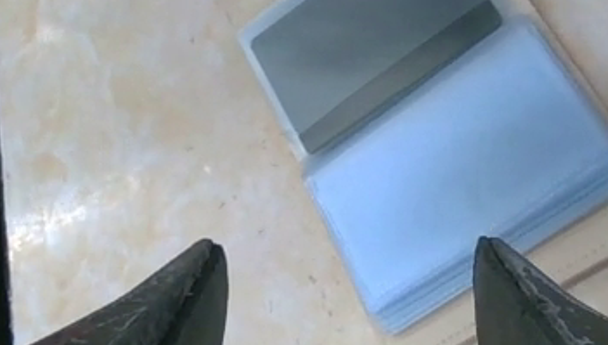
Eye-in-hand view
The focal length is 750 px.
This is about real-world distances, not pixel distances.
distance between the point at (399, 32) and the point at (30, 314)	20.5 centimeters
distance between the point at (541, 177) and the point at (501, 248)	10.4 centimeters
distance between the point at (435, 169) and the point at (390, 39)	5.2 centimeters
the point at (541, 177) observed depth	22.9 centimeters
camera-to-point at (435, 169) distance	24.9 centimeters
